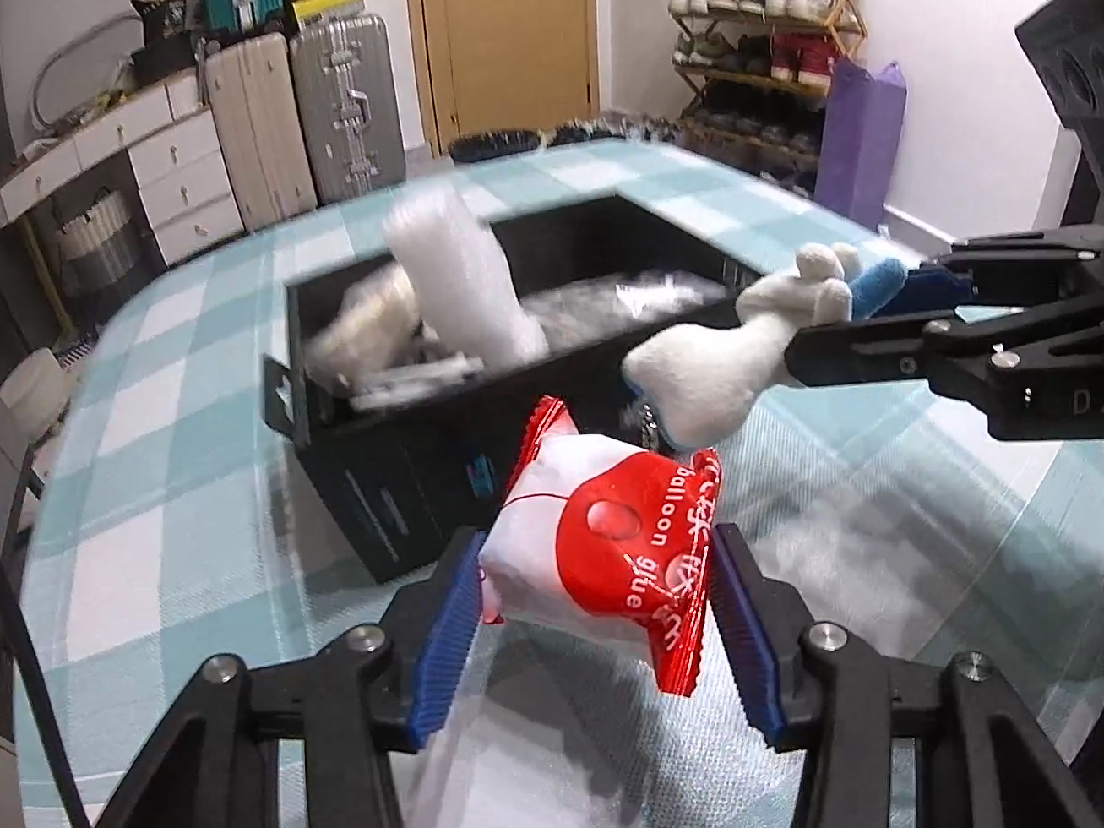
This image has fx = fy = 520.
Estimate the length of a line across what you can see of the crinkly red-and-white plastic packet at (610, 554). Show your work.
Physical size ≈ 4.7 cm
Edge pixels: (583, 637), (645, 449)
Apparent size = sqrt((645 - 583)^2 + (637 - 449)^2) = 198 px
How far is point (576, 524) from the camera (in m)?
0.11
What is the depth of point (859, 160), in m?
1.20
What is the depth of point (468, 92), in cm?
206.5
